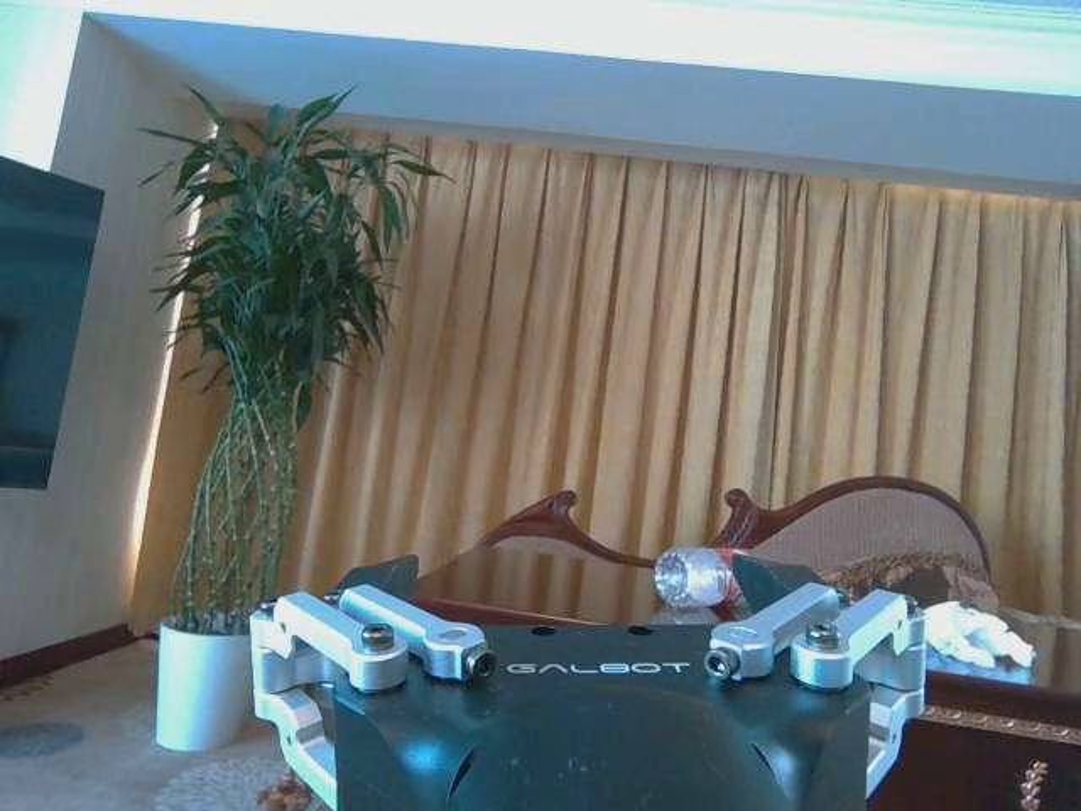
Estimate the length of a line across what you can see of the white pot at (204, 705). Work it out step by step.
Real span: about 34.3 cm
Opposite edges: (203, 749), (207, 635)
Span in pixels = sqrt((207 - 203)^2 + (749 - 635)^2) = 114 px
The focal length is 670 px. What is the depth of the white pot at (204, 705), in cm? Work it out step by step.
Distance from the camera = focal length * real span / span in pixels = 670 * 34.3 / 114 = 201.6 cm
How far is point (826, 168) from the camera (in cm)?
273.1
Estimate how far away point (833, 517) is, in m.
2.110
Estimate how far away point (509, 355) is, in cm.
278.9
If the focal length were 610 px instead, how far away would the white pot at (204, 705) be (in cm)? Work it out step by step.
Distance from the camera = focal length * real span / span in pixels = 610 * 34.3 / 114 = 183.5 cm
